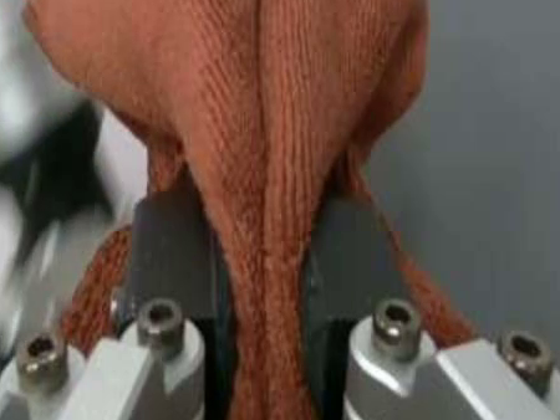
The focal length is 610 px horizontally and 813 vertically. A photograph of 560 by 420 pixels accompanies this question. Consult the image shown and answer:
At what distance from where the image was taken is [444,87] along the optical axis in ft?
0.978

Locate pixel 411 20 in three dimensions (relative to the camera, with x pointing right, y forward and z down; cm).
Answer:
(3.2, 15.3, -3.5)

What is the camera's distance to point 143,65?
5.30 inches

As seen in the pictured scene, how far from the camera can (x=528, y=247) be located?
0.723 ft

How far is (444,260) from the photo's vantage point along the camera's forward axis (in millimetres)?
228

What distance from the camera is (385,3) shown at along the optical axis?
144 mm

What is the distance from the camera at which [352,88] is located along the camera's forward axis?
13.2 cm

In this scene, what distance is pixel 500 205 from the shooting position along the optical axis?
23.7 centimetres

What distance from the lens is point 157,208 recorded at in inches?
4.61

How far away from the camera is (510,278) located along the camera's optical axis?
213 millimetres
